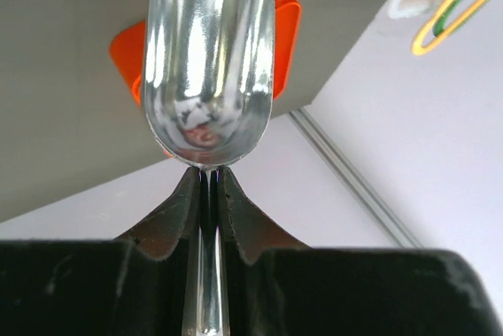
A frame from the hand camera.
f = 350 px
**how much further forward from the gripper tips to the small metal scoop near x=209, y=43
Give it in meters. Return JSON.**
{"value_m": 0.031}

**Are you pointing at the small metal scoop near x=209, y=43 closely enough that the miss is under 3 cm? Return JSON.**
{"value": false}

